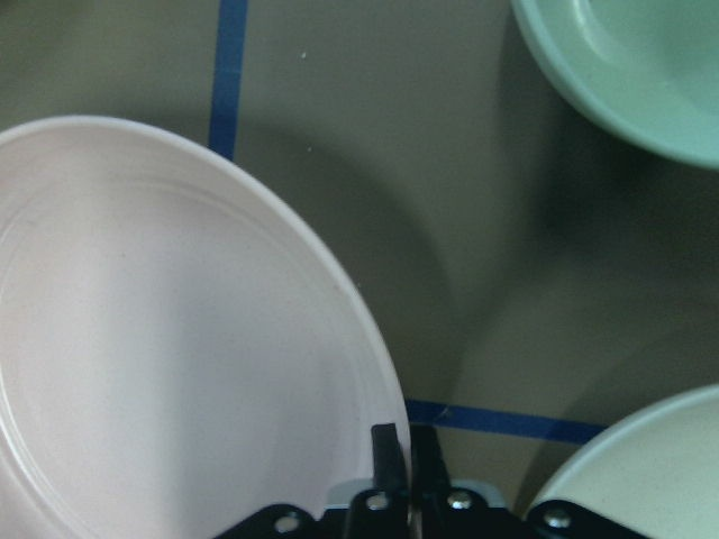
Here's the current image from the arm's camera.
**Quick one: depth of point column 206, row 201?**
about 18 cm

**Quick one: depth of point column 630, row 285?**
about 22 cm

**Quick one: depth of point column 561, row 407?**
about 23 cm

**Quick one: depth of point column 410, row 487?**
about 14 cm

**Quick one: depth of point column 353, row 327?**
about 17 cm

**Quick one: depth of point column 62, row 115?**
about 22 cm

